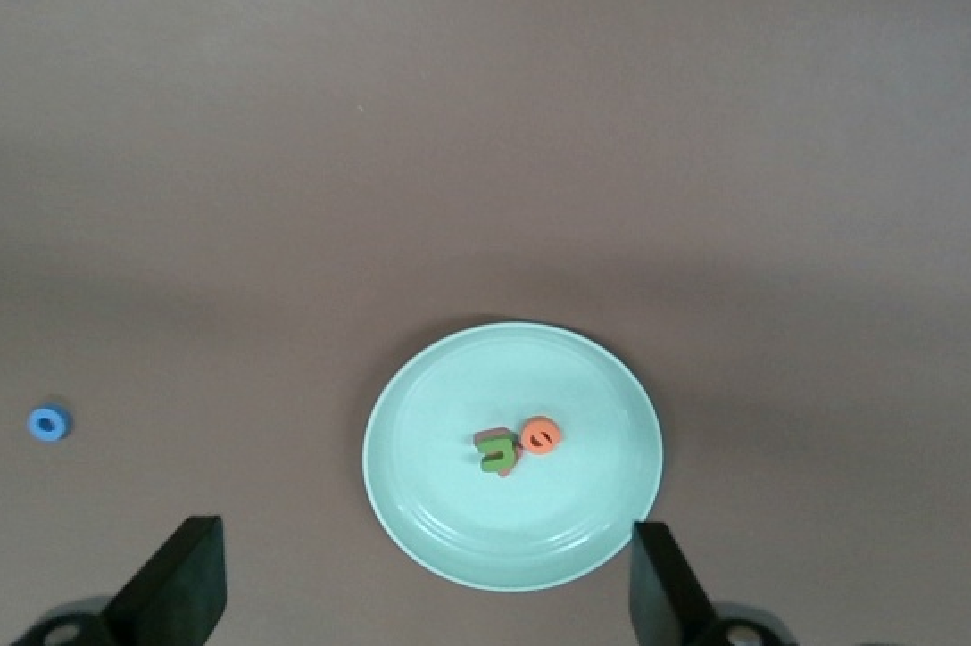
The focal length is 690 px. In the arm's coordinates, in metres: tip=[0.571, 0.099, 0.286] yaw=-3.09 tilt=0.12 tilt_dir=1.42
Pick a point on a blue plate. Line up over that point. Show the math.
Blue plate: at (532, 530)
Where the gripper would land: (468, 270)
Offset right in the picture ≈ 0.042 m
Offset up in the picture ≈ -0.191 m
Picture right, in the arm's axes = (cos(yaw), sin(yaw)) = (cos(-3.09), sin(-3.09)) = (-0.999, -0.052)
Picture up, in the arm's axes = (-sin(yaw), cos(yaw)) = (0.052, -0.999)
Move = offset right * picture right + offset up * picture up = 0.042 * (-0.999, -0.052) + (-0.191) * (0.052, -0.999) = (-0.052, 0.189) m
Target = tip + move = (0.571, 0.099) + (-0.052, 0.189) = (0.519, 0.288) m
Length of the move = sqrt((-0.052)^2 + 0.189^2) = 0.196 m
Lined up to begin with (within 0.02 m)? 0.196 >= 0.02, so no
